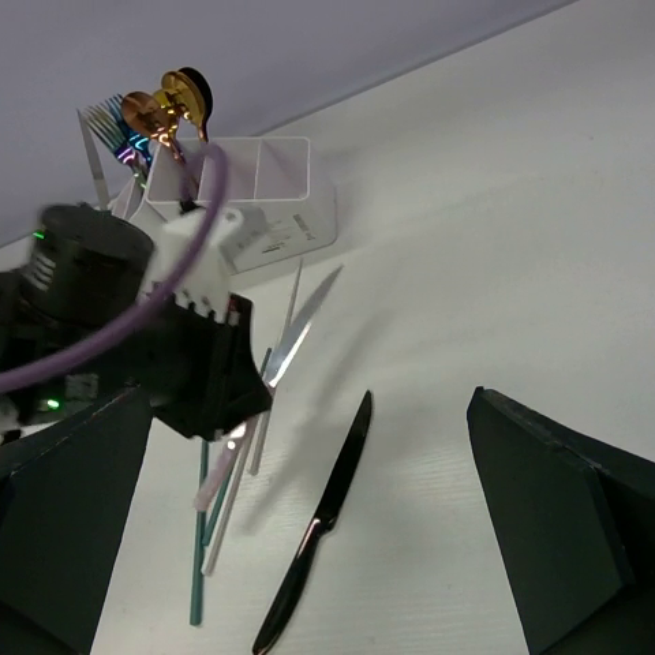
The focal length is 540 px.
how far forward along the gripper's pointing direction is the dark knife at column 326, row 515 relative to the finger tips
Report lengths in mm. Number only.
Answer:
80
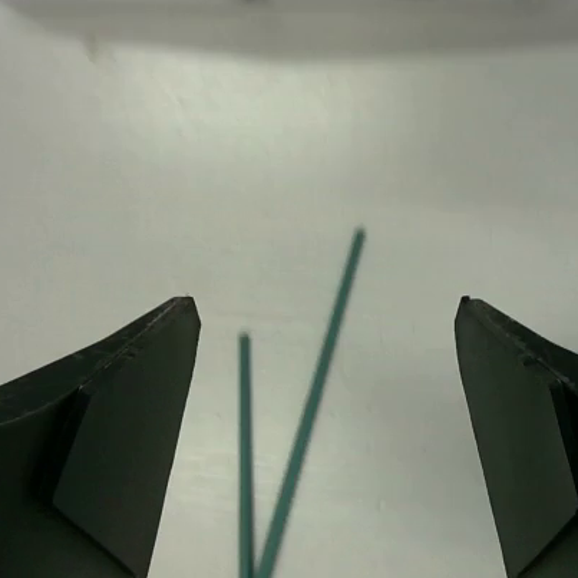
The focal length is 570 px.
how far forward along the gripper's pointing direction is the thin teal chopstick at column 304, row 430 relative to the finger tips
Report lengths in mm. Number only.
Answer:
27
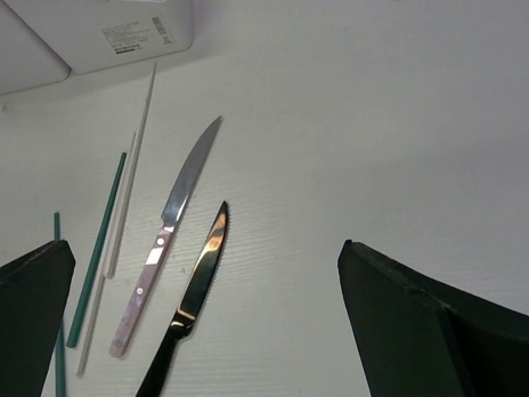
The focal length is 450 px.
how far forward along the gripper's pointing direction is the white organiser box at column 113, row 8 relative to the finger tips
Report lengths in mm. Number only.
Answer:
315
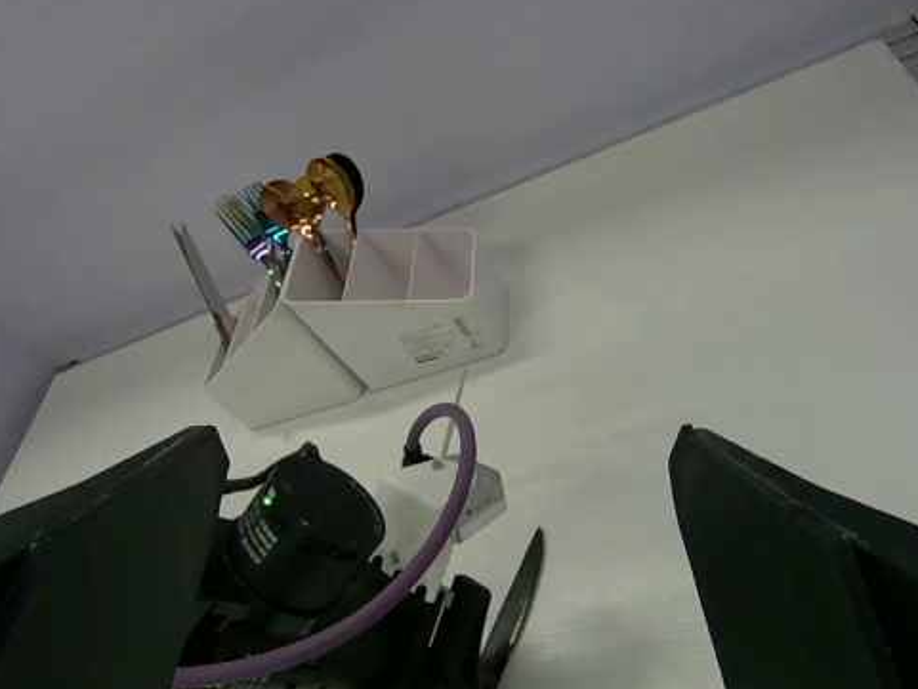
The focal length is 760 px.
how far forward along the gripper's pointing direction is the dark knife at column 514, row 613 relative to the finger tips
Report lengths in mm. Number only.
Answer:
103
